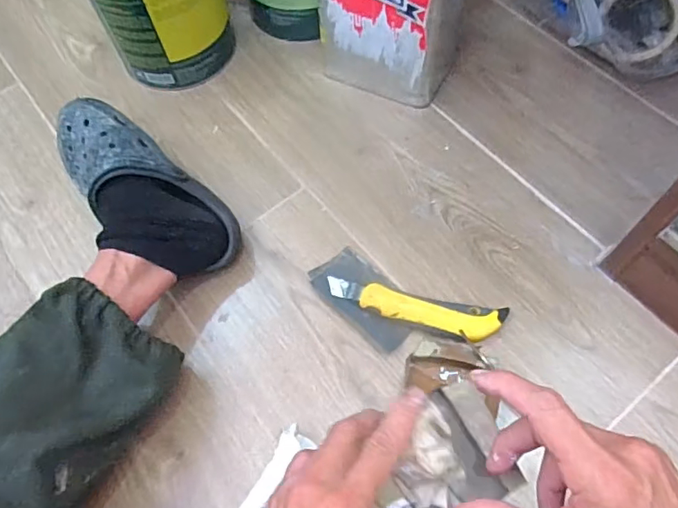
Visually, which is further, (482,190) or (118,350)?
(482,190)

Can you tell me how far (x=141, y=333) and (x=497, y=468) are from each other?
1.037 feet

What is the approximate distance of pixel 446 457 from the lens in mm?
322

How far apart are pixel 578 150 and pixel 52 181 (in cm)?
65.2

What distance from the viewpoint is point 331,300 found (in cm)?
56.6

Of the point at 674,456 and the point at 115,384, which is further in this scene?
the point at 674,456

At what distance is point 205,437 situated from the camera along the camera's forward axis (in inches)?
20.42

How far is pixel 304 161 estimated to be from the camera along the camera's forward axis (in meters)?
0.65

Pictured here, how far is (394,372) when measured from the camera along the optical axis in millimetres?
532

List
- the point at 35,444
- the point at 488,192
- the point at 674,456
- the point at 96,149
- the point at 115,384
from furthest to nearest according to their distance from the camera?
1. the point at 488,192
2. the point at 96,149
3. the point at 674,456
4. the point at 115,384
5. the point at 35,444

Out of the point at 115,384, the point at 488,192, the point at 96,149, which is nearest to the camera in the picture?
the point at 115,384

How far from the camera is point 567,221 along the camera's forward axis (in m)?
0.61

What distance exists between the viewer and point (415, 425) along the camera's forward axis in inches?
12.90

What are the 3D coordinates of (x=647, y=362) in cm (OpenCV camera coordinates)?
(30.6, 10.8, 53.1)

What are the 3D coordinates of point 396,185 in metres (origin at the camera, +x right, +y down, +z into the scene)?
(0.068, -0.082, 0.632)

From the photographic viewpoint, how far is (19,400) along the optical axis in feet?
1.34

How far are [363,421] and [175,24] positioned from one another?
0.53m

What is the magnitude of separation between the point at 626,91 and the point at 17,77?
82.5 centimetres

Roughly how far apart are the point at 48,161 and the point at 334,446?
1.817 feet

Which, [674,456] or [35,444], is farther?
[674,456]

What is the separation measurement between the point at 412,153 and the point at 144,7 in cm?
35.4

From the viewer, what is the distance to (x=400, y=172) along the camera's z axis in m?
0.64

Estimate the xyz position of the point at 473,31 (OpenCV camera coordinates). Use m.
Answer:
(0.194, -0.323, 0.773)
